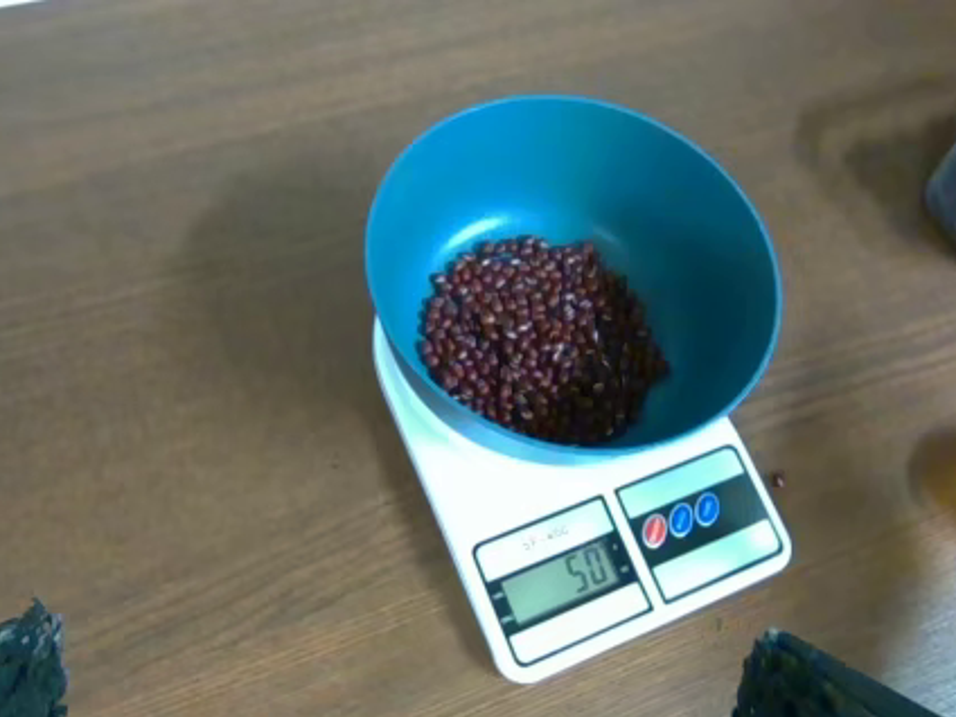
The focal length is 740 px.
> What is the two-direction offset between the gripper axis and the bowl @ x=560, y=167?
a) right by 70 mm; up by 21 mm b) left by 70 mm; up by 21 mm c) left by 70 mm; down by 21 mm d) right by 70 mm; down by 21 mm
a)
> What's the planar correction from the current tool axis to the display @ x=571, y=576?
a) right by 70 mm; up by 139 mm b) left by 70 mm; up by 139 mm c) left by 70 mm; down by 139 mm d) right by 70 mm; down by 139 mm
d)
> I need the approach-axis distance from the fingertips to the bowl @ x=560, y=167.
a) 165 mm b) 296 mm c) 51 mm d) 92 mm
b)
